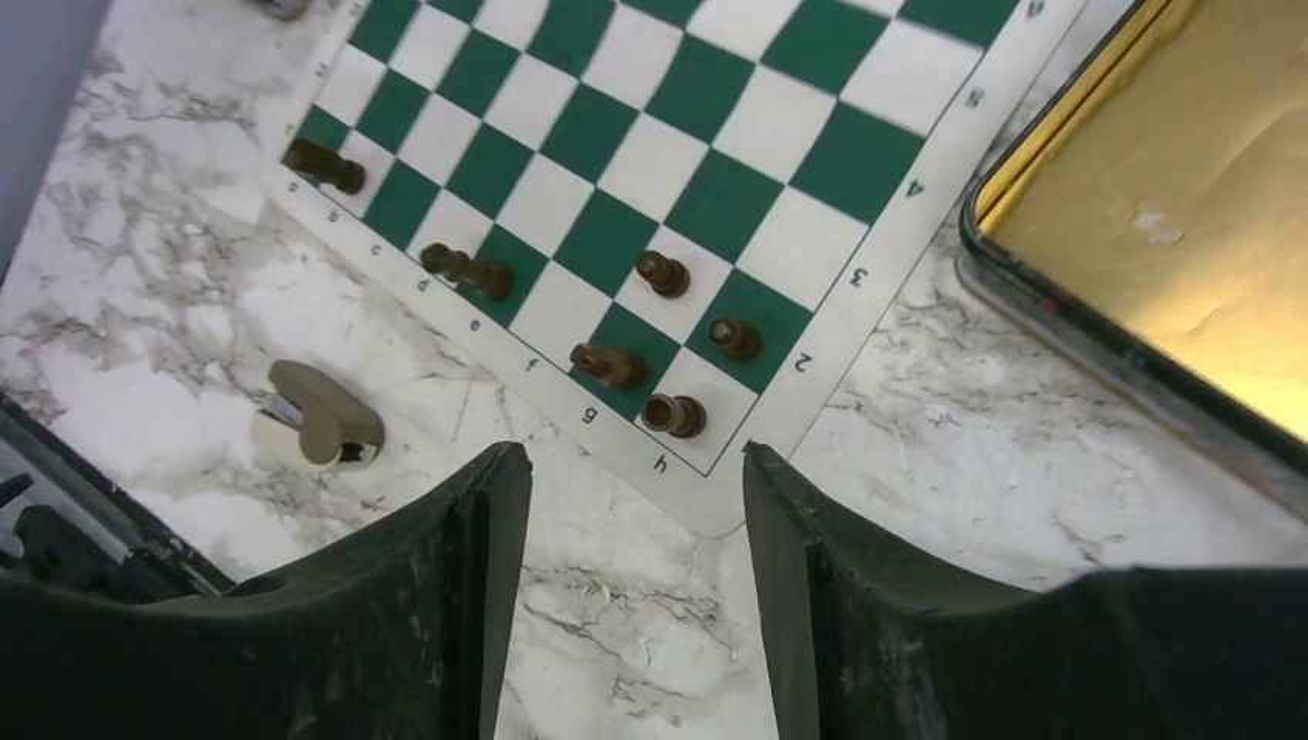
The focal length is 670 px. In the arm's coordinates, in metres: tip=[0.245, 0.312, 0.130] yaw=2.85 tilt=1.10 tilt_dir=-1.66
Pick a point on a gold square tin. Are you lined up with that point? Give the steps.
Gold square tin: pixel (1137, 211)
Spot straight below the gripper: (755, 477)
Gap right in the picture ≈ 0.129 m
Gap up in the picture ≈ 0.081 m
Picture right, in the arm's axes = (cos(yaw), sin(yaw)) = (cos(2.85), sin(2.85)) = (-0.958, 0.287)
Picture up, in the arm's axes = (-sin(yaw), cos(yaw)) = (-0.287, -0.958)
Move = gap right × picture right + gap up × picture up = 0.129 × (-0.958, 0.287) + 0.081 × (-0.287, -0.958) = (-0.147, -0.041) m
Target = tip + move = (0.245, 0.312) + (-0.147, -0.041) = (0.098, 0.271) m
Length of the move = √((-0.147)² + (-0.041)²) = 0.153 m
Lined up (within 0.02 m)? 0.153 ≥ 0.02, so no
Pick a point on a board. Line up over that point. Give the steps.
Board: pixel (751, 137)
Spot straight below the gripper: (755, 477)
Gap right in the picture ≈ 0.005 m
Gap up in the picture ≈ 0.133 m
Picture right, in the arm's axes = (cos(yaw), sin(yaw)) = (cos(2.85), sin(2.85)) = (-0.958, 0.287)
Picture up, in the arm's axes = (-sin(yaw), cos(yaw)) = (-0.287, -0.958)
Move = gap right × picture right + gap up × picture up = 0.005 × (-0.958, 0.287) + 0.133 × (-0.287, -0.958) = (-0.043, -0.126) m
Target = tip + move = (0.245, 0.312) + (-0.043, -0.126) = (0.202, 0.186) m
Length of the move = √((-0.043)² + (-0.126)²) = 0.133 m
Already lined up (within 0.02 m)? 0.133 ≥ 0.02, so no
